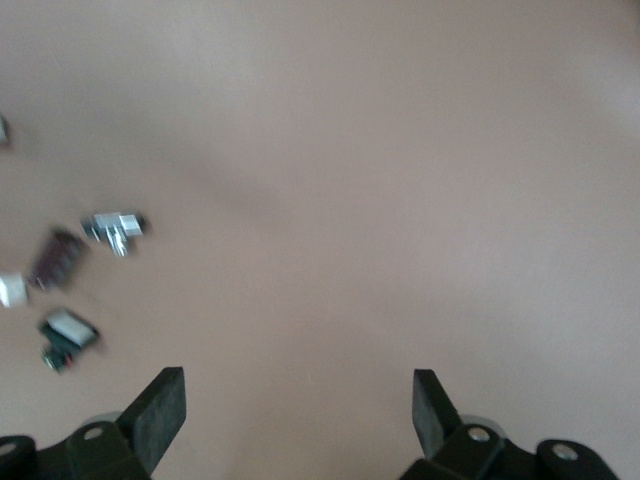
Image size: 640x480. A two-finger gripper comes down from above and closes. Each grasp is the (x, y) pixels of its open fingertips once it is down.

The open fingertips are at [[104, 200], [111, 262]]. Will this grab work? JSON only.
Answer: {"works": true}

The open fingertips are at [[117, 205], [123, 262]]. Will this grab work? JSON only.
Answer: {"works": true}

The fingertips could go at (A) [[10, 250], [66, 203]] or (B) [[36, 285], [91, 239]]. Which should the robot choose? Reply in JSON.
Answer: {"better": "B", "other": "misses"}

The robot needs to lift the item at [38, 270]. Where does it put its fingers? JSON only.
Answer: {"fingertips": [[54, 294], [69, 224]]}

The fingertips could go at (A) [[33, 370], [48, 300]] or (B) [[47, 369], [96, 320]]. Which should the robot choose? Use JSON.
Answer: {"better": "B", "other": "slips"}

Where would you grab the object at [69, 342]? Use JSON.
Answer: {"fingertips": [[43, 309], [92, 359]]}

